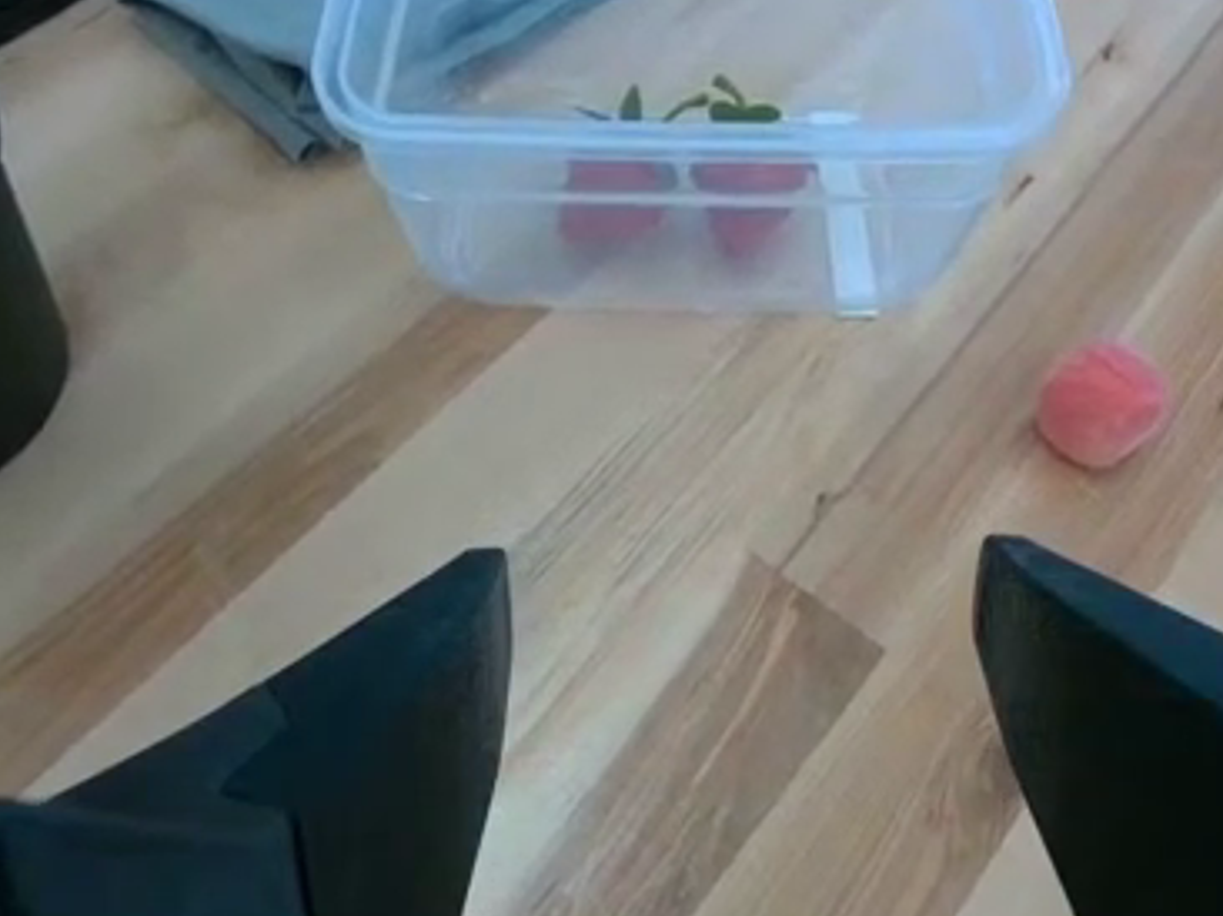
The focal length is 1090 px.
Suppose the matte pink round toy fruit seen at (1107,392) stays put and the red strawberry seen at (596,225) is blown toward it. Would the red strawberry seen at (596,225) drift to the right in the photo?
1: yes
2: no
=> 1
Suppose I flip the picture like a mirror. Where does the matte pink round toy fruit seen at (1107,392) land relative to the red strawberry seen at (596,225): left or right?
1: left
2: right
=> 1
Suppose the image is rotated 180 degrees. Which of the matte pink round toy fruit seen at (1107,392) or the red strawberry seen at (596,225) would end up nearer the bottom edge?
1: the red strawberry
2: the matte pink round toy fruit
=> 1
